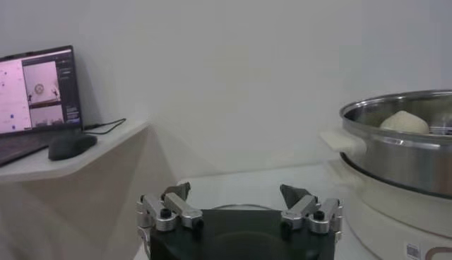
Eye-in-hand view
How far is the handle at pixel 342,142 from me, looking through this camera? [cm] around 34.4 centimeters
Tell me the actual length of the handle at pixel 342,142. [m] around 0.076 meters
